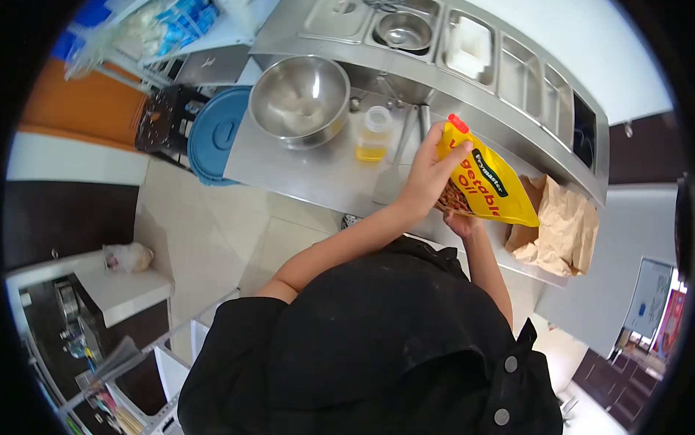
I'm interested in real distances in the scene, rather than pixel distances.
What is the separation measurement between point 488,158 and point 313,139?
1.135 ft

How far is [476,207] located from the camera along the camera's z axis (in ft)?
0.923

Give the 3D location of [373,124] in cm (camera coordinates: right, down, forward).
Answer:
(3.9, -14.3, 32.3)

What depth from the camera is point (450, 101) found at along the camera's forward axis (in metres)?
0.469

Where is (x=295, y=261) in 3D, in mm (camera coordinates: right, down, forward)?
(-74, 61, 308)

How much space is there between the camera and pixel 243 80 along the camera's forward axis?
2.427 ft

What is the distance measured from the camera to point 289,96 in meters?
0.438

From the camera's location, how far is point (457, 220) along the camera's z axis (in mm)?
416

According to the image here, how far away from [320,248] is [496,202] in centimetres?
24.0

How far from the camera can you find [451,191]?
12.36 inches

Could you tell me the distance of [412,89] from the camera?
492mm

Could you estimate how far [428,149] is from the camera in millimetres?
251

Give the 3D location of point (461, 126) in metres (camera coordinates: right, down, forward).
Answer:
(0.122, -0.100, 0.207)

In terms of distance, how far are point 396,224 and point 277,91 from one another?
14.89 inches

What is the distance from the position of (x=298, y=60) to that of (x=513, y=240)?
0.676m

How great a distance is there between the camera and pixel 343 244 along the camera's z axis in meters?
0.277
